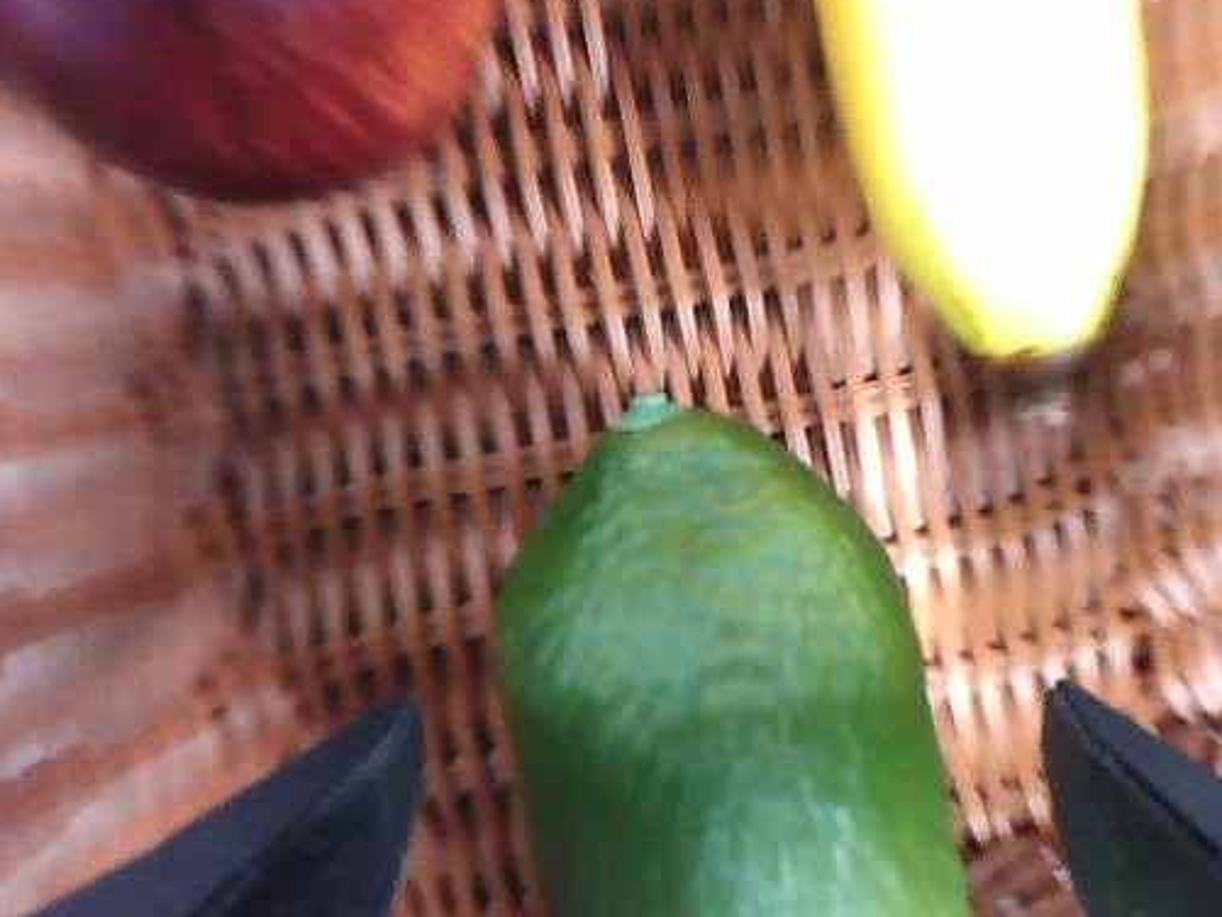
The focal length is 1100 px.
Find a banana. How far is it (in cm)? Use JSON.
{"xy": [976, 86], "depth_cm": 13.5}
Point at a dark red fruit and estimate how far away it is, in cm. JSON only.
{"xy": [210, 13], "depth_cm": 11.2}
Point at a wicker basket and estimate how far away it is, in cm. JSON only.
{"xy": [674, 232], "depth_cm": 17.3}
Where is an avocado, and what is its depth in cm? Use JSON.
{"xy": [732, 747], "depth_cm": 11.8}
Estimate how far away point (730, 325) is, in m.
0.174
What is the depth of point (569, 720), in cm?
12.4
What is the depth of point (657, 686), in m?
0.120
